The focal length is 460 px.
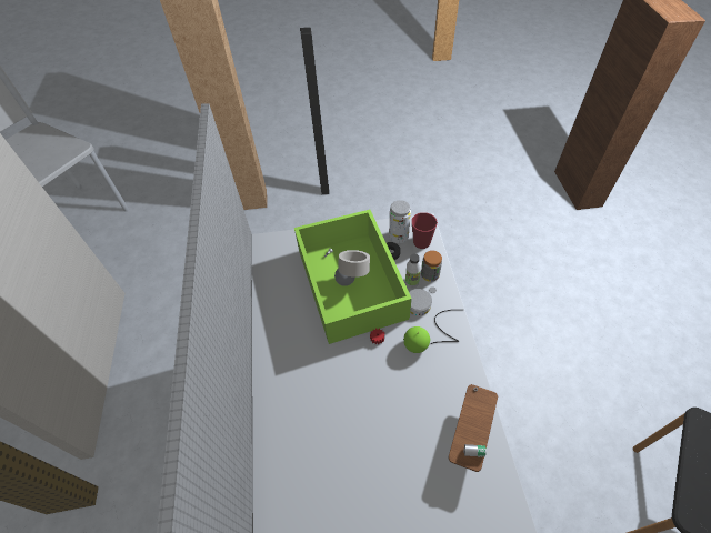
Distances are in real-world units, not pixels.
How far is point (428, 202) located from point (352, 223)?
1.359m

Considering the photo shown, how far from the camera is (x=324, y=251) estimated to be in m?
1.612

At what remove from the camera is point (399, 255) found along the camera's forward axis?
158.7cm

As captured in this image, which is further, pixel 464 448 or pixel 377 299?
pixel 377 299

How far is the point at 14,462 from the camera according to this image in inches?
59.25

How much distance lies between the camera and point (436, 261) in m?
1.450

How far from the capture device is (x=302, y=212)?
281.1cm

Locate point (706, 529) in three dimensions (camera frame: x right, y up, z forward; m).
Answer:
(1.069, -0.805, 1.321)

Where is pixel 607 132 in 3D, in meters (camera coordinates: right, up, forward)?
(1.338, 0.715, 2.352)

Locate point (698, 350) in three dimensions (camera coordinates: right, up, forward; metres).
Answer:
(1.706, -0.419, 2.159)

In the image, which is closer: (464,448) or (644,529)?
(464,448)

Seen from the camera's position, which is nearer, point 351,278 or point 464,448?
point 464,448

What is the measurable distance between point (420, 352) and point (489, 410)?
0.842 feet

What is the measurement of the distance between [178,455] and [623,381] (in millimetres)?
2066

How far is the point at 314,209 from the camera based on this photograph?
282.5 cm

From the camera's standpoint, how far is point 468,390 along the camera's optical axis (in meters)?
1.217

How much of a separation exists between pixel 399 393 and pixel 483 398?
236mm

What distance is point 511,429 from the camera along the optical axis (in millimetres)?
1981

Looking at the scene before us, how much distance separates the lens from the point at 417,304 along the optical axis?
56.26 inches

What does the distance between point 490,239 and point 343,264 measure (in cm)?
147.6

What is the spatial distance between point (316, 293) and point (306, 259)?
0.133 meters
